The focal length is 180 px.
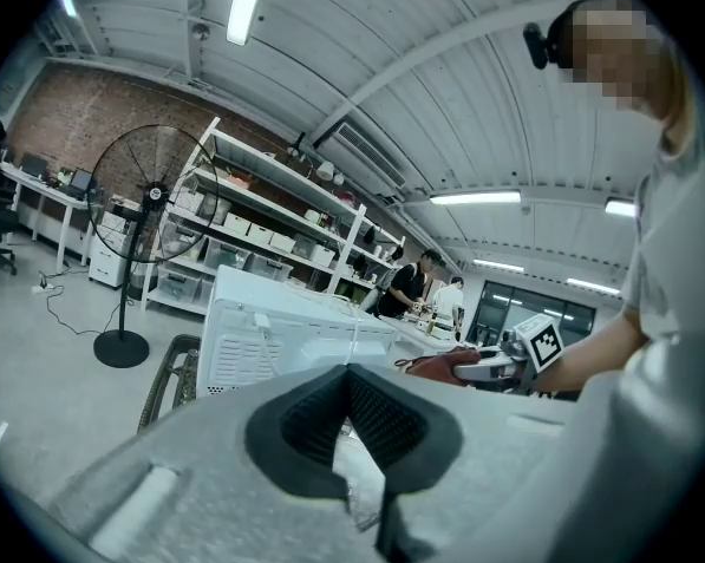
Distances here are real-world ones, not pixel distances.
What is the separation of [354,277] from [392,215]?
1.64 m

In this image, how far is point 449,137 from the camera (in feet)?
5.00

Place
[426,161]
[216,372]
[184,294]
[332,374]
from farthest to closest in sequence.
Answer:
1. [426,161]
2. [184,294]
3. [216,372]
4. [332,374]

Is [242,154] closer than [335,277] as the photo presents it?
Yes

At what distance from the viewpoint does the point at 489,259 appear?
381.4 centimetres

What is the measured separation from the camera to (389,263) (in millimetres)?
2789

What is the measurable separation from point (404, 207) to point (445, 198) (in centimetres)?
131.6

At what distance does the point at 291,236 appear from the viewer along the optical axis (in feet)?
7.42

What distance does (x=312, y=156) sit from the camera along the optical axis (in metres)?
2.21

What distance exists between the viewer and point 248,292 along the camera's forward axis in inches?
10.98

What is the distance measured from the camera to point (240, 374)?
238 millimetres

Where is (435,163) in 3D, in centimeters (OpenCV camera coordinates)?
(112.7, -159.2, 203.1)

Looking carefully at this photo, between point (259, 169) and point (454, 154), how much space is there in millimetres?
2346

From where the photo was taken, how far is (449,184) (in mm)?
2322

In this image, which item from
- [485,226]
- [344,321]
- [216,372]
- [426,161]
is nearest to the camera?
[216,372]

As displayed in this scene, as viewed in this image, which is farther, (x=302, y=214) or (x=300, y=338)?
(x=302, y=214)

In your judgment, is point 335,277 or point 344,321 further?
point 335,277

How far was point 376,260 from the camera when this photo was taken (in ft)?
8.73

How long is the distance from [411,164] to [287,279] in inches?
90.00

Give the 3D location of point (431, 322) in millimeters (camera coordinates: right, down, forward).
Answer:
(653, 342, 1391)

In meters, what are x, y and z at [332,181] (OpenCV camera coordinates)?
(-0.249, -1.275, 2.072)

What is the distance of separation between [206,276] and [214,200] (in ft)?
2.44

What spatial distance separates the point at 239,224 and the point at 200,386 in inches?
67.52
